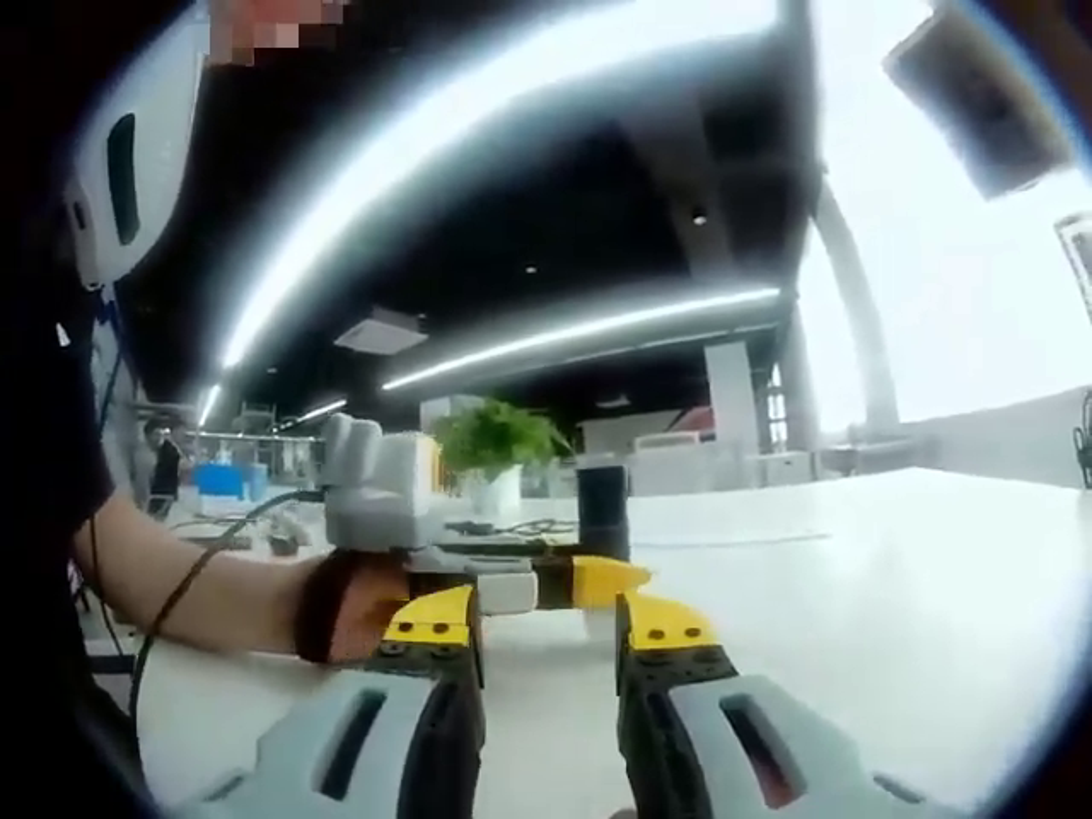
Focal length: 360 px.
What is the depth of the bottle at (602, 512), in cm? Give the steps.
Actual size ~ 2.9 cm
Opposite edges: (579, 513), (627, 512)
Size in the image = sqrt((627 - 579)**2 + (513 - 512)**2) = 48 px
Distance = focal length * actual size / size in the image = 360 * 2.9 / 48 = 21.8 cm
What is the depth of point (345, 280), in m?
2.732
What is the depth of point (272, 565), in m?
0.155
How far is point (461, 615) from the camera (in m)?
0.087
